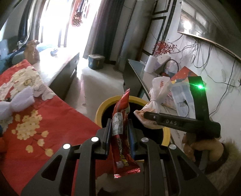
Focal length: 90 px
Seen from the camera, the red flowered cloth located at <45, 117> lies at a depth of 6 inches.
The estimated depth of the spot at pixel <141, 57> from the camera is 66 inches.
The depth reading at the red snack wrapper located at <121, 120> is 4 inches.
